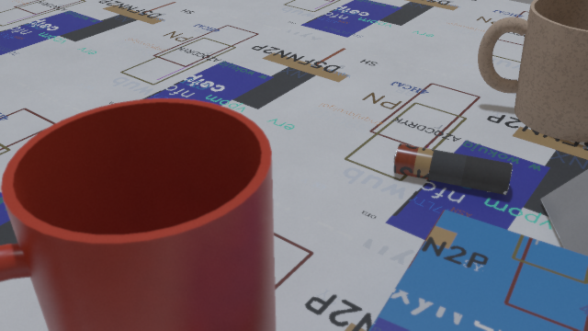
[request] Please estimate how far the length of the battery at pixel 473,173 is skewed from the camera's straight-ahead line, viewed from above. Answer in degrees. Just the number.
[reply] 70
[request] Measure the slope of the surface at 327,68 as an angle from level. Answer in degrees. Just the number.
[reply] 0
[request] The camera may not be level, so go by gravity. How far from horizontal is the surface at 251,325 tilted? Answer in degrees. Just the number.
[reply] 90
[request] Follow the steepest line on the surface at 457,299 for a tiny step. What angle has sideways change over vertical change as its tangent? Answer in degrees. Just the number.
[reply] 90
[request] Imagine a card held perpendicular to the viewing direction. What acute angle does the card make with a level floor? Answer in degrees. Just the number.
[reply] 57
